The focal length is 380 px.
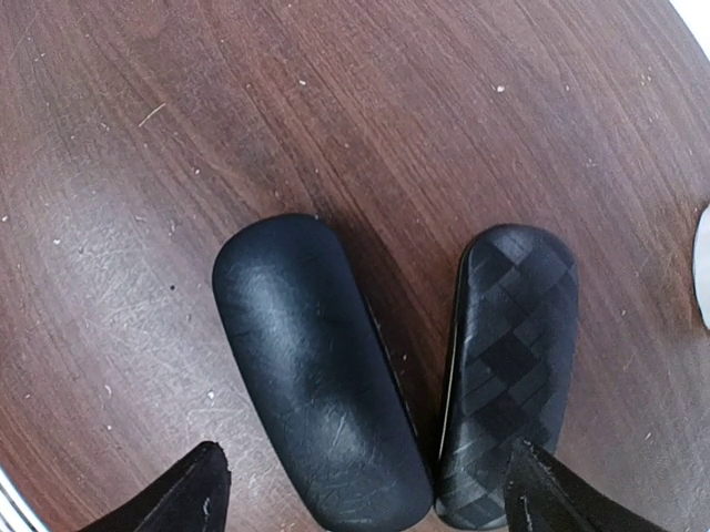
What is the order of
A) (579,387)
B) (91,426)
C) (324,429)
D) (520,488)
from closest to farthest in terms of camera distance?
(520,488) → (324,429) → (91,426) → (579,387)

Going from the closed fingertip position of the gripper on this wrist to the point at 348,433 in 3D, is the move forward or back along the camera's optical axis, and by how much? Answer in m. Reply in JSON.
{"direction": "forward", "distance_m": 0.048}

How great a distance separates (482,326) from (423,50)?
0.153 metres

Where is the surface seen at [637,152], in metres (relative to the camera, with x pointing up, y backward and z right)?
(0.078, -0.206, 0.194)

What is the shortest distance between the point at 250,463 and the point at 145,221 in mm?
136

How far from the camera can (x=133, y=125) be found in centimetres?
16.8

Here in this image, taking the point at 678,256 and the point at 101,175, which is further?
the point at 678,256

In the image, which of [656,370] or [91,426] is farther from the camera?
[656,370]

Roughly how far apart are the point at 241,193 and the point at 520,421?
17.0 centimetres

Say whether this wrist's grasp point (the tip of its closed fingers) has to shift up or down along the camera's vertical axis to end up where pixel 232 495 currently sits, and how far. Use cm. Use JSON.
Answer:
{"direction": "down", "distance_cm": 7.2}

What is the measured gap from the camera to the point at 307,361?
14.0cm

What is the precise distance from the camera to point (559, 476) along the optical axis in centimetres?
6.7

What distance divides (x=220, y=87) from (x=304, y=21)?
0.200 ft

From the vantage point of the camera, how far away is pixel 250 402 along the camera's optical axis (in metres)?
0.174

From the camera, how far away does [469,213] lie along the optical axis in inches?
7.43

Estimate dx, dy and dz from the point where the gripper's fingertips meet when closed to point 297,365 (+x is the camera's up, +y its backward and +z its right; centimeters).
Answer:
(1.5, -4.8, -2.6)

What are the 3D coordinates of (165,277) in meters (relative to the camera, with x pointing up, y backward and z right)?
(-0.007, -0.169, -0.096)

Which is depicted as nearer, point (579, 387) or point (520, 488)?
point (520, 488)

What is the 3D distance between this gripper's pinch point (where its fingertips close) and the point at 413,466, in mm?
66

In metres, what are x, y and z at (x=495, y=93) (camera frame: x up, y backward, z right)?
(0.098, -0.193, 0.078)

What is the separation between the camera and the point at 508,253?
6.21 inches

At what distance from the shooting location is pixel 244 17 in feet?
0.581

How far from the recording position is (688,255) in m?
0.211

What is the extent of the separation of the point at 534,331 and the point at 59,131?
0.902 feet

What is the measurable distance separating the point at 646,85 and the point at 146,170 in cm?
34.7

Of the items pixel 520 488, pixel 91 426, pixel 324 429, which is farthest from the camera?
pixel 91 426

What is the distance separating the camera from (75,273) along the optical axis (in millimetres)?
163
